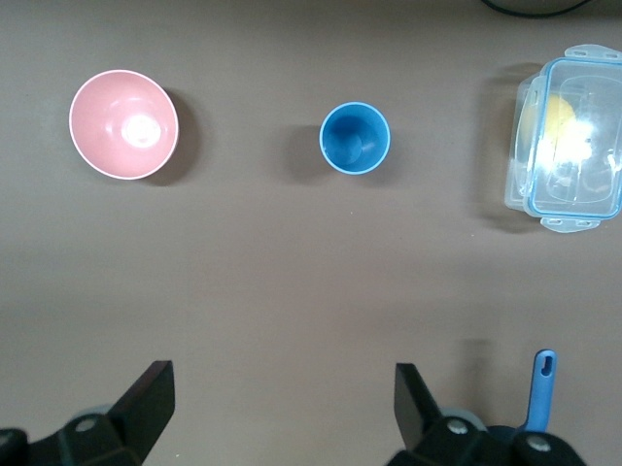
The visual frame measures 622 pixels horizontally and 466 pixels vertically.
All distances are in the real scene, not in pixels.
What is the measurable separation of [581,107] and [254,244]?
0.490 m

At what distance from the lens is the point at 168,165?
53.5 cm

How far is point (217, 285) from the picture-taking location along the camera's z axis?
0.563 metres

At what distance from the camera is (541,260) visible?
1.913 feet

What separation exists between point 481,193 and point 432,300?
178 millimetres

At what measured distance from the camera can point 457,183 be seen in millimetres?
559

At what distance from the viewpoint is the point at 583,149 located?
511mm

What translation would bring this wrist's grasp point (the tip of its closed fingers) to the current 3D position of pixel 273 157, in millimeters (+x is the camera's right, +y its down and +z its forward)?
(-46, -170, 377)

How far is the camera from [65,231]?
540 millimetres

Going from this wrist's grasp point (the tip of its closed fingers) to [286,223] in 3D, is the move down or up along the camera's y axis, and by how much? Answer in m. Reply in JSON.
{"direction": "up", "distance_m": 0.076}

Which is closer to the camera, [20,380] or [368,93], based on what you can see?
[368,93]

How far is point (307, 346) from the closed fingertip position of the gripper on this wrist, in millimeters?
435

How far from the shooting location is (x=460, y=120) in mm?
546

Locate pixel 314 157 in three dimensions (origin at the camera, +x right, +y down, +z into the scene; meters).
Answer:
(0.001, -0.111, 0.543)

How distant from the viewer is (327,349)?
1.922 ft

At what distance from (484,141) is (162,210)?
1.580 ft

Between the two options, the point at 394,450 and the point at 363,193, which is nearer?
the point at 363,193

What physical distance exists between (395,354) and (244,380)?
240 mm

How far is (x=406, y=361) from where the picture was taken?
1.955 ft

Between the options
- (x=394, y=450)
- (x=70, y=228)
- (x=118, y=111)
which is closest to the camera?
(x=118, y=111)

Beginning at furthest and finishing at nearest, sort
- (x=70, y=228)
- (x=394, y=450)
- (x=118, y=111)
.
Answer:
(x=394, y=450) > (x=70, y=228) > (x=118, y=111)

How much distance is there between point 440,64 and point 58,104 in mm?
538

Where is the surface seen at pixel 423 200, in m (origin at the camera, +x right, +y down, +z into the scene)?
(0.164, -0.051, 0.560)

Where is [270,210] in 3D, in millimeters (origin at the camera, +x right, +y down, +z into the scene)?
(-62, -36, 551)

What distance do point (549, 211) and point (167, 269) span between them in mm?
536

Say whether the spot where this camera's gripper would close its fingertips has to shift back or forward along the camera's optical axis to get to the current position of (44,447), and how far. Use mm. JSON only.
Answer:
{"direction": "back", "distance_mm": 61}
